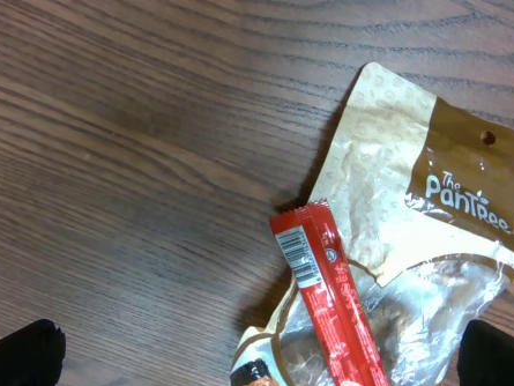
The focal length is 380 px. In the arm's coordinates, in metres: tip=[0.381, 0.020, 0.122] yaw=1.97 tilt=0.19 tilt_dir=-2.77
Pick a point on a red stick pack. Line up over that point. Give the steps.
Red stick pack: at (305, 230)
Going straight down, the gripper lands at: (252, 210)
Gap right in the image: about 0.029 m
Gap up in the image: about -0.007 m
Image right, in the arm's axes = (cos(yaw), sin(yaw)) = (cos(1.97), sin(1.97)) = (-0.389, 0.921)
Image up, in the arm's axes = (-sin(yaw), cos(yaw)) = (-0.921, -0.389)
Move = gap right * image right + gap up * image up = 0.029 * (-0.389, 0.921) + (-0.007) * (-0.921, -0.389) = (-0.005, 0.029) m
Goal = tip + move = (0.381, 0.020) + (-0.005, 0.029) = (0.376, 0.049) m
Distance to move = sqrt((-0.005)^2 + 0.029^2) = 0.029 m
Already lined up (within 0.02 m)? 0.029 >= 0.02, so no
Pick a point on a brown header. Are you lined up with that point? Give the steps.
Brown header: at (475, 177)
Going straight down, the gripper lands at: (252, 210)
Gap right in the image: about 0.115 m
Gap up in the image: about 0.024 m
Image right, in the arm's axes = (cos(yaw), sin(yaw)) = (cos(1.97), sin(1.97)) = (-0.389, 0.921)
Image up, in the arm's axes = (-sin(yaw), cos(yaw)) = (-0.921, -0.389)
Move = gap right * image right + gap up * image up = 0.115 * (-0.389, 0.921) + 0.024 * (-0.921, -0.389) = (-0.067, 0.097) m
Goal = tip + move = (0.381, 0.020) + (-0.067, 0.097) = (0.314, 0.117) m
Distance to move = sqrt((-0.067)^2 + 0.097^2) = 0.118 m
Lined up (within 0.02 m)? 0.118 >= 0.02, so no
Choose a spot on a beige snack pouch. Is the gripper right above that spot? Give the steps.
Beige snack pouch: at (459, 202)
Going straight down, the gripper lands at: (252, 210)
Gap right in the image: about 0.107 m
Gap up in the image: about 0.011 m
Image right, in the arm's axes = (cos(yaw), sin(yaw)) = (cos(1.97), sin(1.97)) = (-0.389, 0.921)
Image up, in the arm's axes = (-sin(yaw), cos(yaw)) = (-0.921, -0.389)
Move = gap right * image right + gap up * image up = 0.107 * (-0.389, 0.921) + 0.011 * (-0.921, -0.389) = (-0.052, 0.094) m
Goal = tip + move = (0.381, 0.020) + (-0.052, 0.094) = (0.329, 0.114) m
Distance to move = sqrt((-0.052)^2 + 0.094^2) = 0.107 m
Lined up (within 0.02 m)? 0.107 >= 0.02, so no
